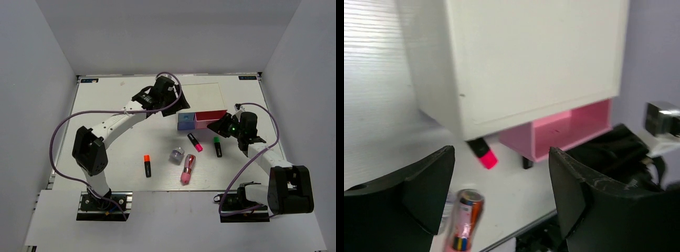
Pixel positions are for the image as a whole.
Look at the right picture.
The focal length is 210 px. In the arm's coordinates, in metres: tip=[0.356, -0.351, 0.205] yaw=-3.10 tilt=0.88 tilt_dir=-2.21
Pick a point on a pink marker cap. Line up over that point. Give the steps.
Pink marker cap: pixel (484, 157)
Spot straight below the gripper: (425, 114)
Offset right in the image ≈ 0.089 m
Offset up in the image ≈ -0.083 m
Image right, in the arm's axes = (cos(yaw), sin(yaw)) = (cos(-3.10), sin(-3.10)) = (-0.999, -0.042)
Image up, in the arm's axes = (-sin(yaw), cos(yaw)) = (0.042, -0.999)
Move = offset right × image right + offset up × image up = 0.089 × (-0.999, -0.042) + (-0.083) × (0.042, -0.999) = (-0.092, 0.079) m
New position = tip + move = (0.356, -0.351) + (-0.092, 0.079) = (0.264, -0.272) m
Length of the move = √((-0.092)² + 0.079²) = 0.121 m
Already lined up (within 0.02 m)? 0.121 ≥ 0.02, so no
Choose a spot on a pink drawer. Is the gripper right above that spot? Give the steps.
Pink drawer: pixel (569, 128)
Spot straight below the gripper: (425, 114)
Offset right in the image ≈ 0.168 m
Offset up in the image ≈ -0.022 m
Image right, in the arm's axes = (cos(yaw), sin(yaw)) = (cos(-3.10), sin(-3.10)) = (-0.999, -0.042)
Image up, in the arm's axes = (-sin(yaw), cos(yaw)) = (0.042, -0.999)
Move = offset right × image right + offset up × image up = 0.168 × (-0.999, -0.042) + (-0.022) × (0.042, -0.999) = (-0.169, 0.015) m
New position = tip + move = (0.356, -0.351) + (-0.169, 0.015) = (0.187, -0.336) m
Length of the move = √((-0.169)² + 0.015²) = 0.170 m
Lined up (within 0.02 m)? 0.170 ≥ 0.02, so no
